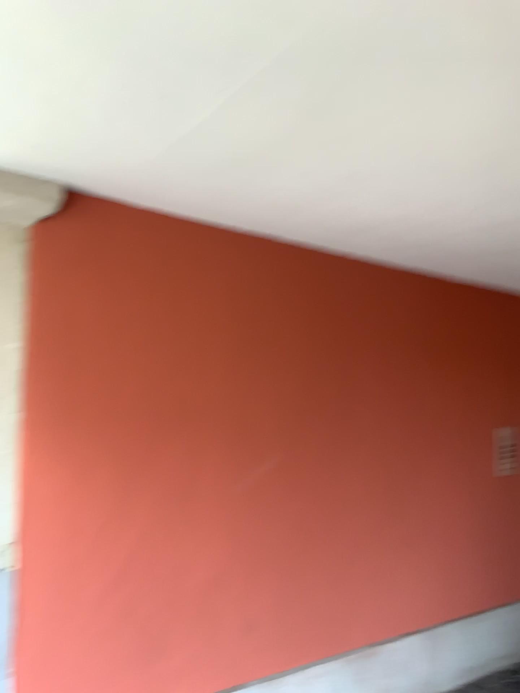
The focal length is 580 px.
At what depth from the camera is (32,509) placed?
6.14 ft

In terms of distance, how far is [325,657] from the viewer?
8.17ft

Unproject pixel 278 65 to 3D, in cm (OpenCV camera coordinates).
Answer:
(4, -59, 123)

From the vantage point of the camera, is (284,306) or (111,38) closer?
(111,38)

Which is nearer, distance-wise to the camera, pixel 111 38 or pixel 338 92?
pixel 111 38

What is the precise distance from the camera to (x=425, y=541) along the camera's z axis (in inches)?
114

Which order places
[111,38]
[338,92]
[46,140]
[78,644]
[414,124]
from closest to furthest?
[111,38], [338,92], [414,124], [46,140], [78,644]

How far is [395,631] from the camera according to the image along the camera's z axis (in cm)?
272

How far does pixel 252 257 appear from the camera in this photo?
7.91 feet

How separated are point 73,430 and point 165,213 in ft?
2.81

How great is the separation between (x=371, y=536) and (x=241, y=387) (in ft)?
3.26

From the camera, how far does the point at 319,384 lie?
2.58m

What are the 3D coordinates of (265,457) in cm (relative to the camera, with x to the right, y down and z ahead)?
(2, 47, 239)

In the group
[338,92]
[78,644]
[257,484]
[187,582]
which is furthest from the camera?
[257,484]

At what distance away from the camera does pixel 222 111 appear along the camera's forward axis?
142 cm

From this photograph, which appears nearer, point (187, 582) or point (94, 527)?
point (94, 527)

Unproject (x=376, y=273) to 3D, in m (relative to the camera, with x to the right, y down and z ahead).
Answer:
(0.56, -0.34, 2.80)

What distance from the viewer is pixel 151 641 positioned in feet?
6.76

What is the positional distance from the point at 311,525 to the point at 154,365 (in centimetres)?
100

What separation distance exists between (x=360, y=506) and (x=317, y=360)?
2.34 feet

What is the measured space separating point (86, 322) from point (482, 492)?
2330mm

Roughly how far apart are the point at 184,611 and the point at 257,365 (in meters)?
0.97

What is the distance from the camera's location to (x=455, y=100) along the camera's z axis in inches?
53.5
